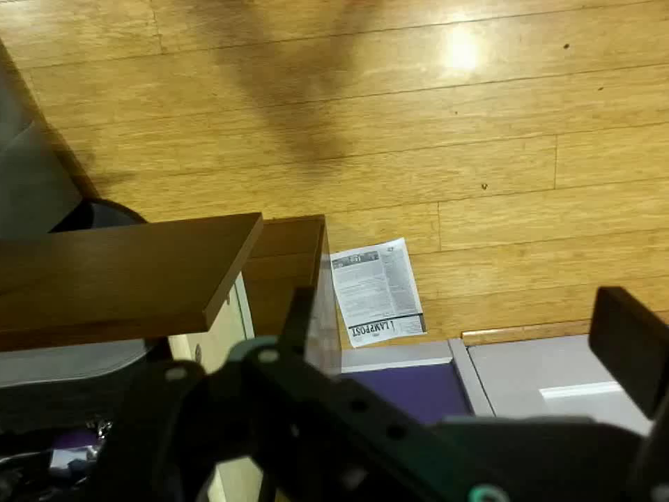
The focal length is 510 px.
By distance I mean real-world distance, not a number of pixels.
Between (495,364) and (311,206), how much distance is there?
25.15 inches

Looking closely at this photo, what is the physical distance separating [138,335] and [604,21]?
1.246 metres

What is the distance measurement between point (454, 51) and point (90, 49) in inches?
32.88

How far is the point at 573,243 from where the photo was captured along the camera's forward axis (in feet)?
4.432

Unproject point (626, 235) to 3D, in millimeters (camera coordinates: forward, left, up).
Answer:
(1343, -784, 42)

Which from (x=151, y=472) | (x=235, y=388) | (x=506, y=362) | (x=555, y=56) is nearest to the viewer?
(x=151, y=472)

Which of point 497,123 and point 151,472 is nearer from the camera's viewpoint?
point 151,472

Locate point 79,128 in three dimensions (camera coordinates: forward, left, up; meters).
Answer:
(1.264, 0.614, 0.296)

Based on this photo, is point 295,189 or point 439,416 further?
point 295,189

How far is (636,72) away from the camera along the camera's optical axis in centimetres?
118.6

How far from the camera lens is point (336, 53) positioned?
3.882 ft

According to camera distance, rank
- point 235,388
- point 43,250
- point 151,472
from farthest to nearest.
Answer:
point 43,250, point 235,388, point 151,472

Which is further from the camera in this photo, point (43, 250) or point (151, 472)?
point (43, 250)

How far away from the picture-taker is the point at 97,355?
0.433 meters

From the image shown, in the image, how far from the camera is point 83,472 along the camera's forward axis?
0.545 meters

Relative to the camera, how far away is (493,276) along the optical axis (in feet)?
4.548

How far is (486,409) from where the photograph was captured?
116.8 cm

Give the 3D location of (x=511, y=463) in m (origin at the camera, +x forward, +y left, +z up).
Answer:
(0.085, -0.030, -0.036)

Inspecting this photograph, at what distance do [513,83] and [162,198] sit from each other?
2.987 ft

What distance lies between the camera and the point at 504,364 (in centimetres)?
133.4

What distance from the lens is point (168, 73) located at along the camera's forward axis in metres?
1.212

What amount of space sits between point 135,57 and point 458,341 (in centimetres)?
110.1

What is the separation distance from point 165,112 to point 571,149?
100.1 centimetres
